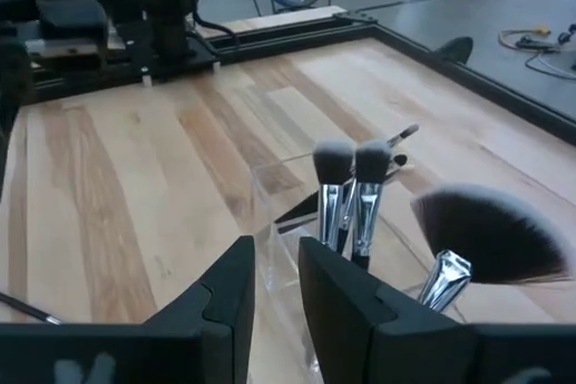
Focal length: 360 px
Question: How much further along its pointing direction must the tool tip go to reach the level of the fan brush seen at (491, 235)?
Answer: Still 0.045 meters.

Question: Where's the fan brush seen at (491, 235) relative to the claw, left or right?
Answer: right

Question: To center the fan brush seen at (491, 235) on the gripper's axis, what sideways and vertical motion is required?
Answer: Move the gripper 0.099 meters to the right and 0.020 meters down.

